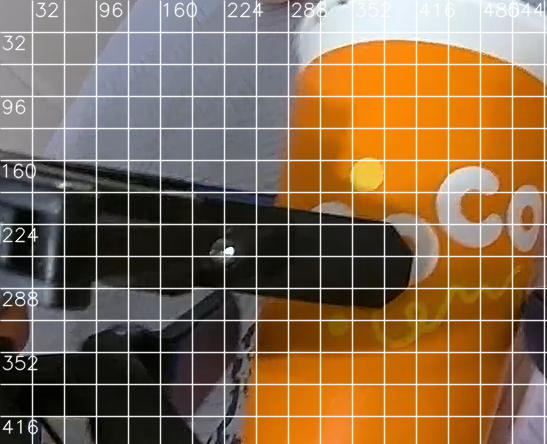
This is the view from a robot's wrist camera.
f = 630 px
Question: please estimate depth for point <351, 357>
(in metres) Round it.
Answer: 0.12

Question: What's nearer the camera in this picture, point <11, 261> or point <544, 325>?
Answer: point <11, 261>

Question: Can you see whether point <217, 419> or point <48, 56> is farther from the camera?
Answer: point <48, 56>

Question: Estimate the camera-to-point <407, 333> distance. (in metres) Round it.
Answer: 0.12

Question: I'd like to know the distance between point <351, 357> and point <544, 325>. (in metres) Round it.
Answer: 0.04

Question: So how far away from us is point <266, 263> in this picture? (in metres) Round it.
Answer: 0.12

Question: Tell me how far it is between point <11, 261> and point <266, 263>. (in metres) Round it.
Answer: 0.05

